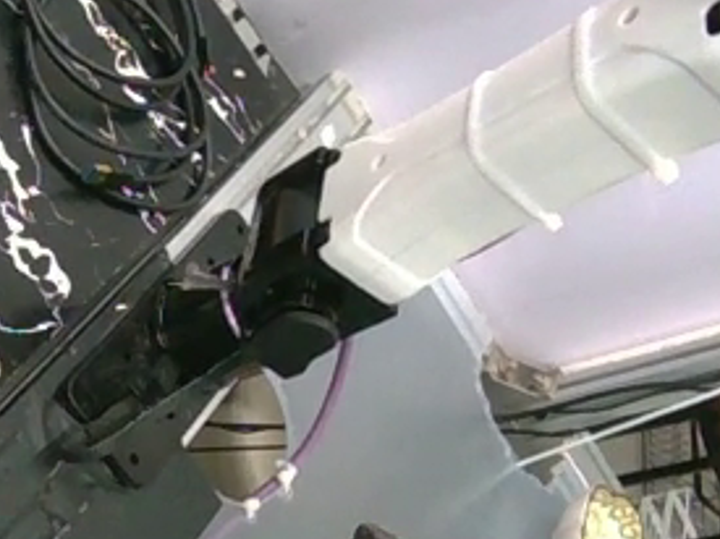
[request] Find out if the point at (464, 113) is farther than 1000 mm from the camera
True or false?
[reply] false
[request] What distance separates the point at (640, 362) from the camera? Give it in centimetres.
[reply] 87.5 cm
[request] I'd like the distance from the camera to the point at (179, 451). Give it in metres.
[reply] 0.618 m
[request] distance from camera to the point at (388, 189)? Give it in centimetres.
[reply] 51.4 cm
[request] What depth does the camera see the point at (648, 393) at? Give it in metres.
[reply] 0.871 m
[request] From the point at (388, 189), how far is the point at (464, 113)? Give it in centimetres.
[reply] 4.5 cm
